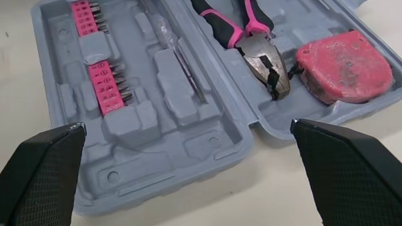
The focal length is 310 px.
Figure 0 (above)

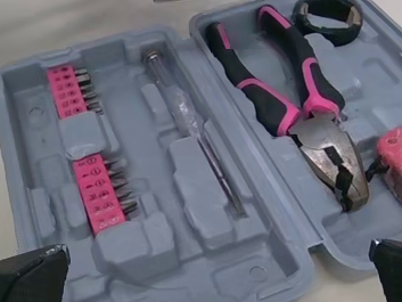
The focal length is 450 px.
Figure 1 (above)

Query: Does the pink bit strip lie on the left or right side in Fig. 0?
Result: left
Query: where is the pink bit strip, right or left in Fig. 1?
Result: left
